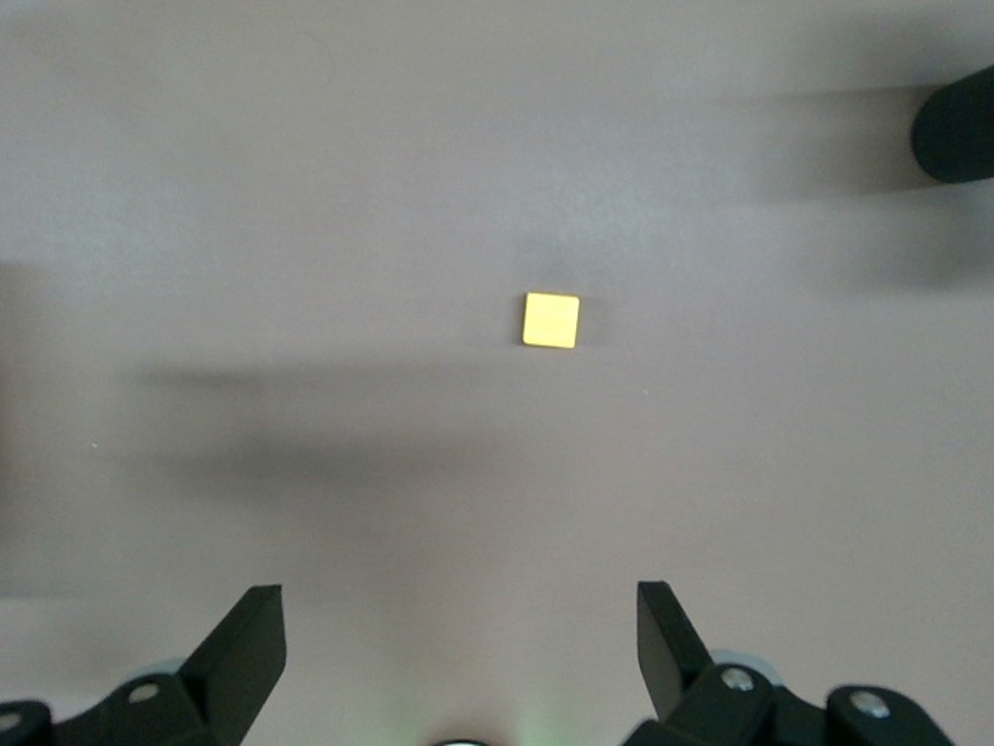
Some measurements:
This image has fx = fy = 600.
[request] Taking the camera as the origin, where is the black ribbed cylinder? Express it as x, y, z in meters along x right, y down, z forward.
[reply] (0.402, -0.223, 0.528)
